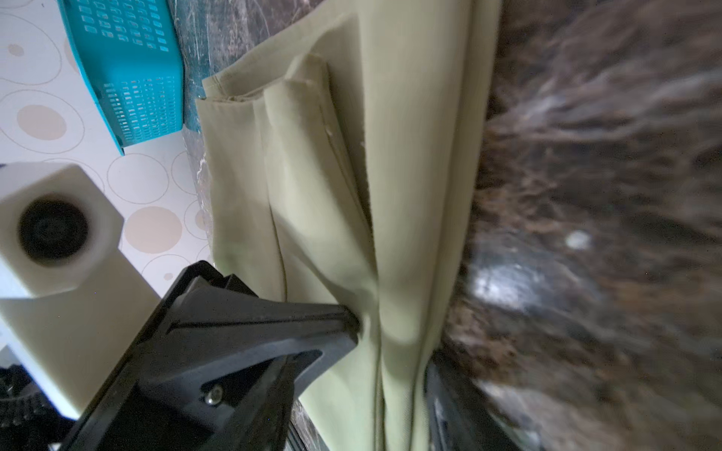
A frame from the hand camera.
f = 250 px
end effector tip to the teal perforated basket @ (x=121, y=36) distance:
442 millimetres.
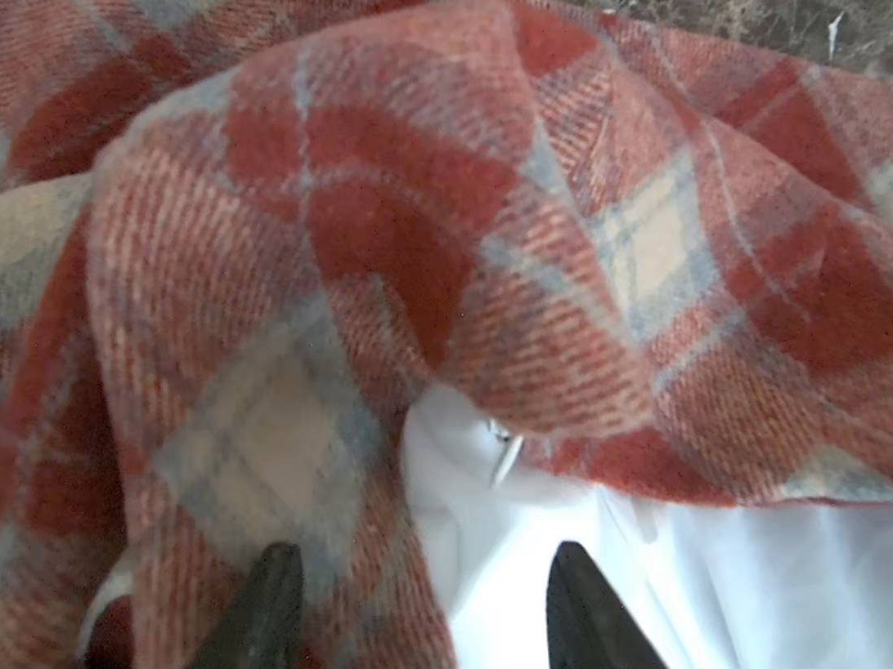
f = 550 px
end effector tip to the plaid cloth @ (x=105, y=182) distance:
78 millimetres.
